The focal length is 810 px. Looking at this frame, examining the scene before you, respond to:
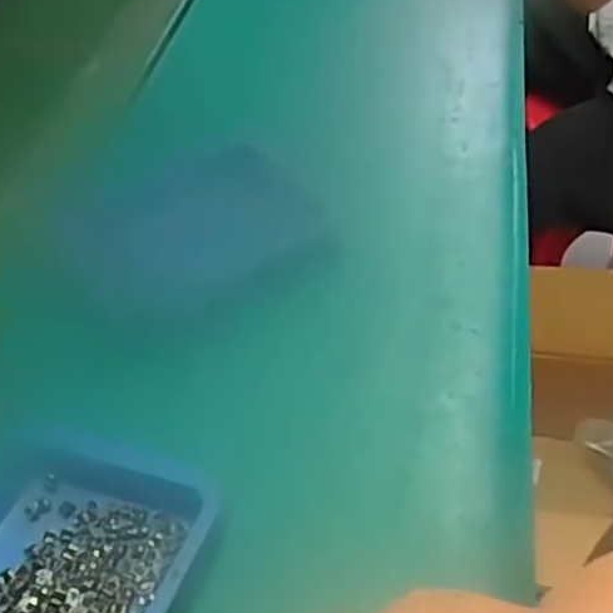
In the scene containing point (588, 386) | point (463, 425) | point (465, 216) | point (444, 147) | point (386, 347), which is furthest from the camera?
point (588, 386)

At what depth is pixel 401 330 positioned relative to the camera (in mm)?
454

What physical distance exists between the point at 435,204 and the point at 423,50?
193 millimetres

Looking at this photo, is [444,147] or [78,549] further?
[444,147]

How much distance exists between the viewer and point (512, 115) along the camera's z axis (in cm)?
58.9

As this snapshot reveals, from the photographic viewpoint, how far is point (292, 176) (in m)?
0.550

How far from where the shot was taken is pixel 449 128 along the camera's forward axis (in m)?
0.589

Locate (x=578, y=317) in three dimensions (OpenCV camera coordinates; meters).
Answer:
(0.378, 0.016, 1.102)

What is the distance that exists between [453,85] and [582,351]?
622 millimetres

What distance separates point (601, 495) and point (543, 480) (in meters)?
0.085

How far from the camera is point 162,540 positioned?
0.360m

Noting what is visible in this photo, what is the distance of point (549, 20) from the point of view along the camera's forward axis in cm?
107.5

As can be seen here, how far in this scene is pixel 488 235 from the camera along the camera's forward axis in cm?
48.3

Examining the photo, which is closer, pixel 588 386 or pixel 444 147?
pixel 444 147

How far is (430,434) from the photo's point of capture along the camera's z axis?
0.394 m

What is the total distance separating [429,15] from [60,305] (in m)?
0.389

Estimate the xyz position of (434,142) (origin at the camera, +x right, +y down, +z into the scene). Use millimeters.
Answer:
(92, -117, 580)

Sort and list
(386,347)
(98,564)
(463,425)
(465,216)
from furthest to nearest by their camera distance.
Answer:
(465,216) → (386,347) → (463,425) → (98,564)

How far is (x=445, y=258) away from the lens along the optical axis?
1.572 feet

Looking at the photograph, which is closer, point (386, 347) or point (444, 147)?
point (386, 347)

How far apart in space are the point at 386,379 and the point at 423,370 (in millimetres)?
20

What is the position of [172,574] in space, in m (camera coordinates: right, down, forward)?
(-0.055, 0.111, 0.331)

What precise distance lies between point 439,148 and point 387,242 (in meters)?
0.106
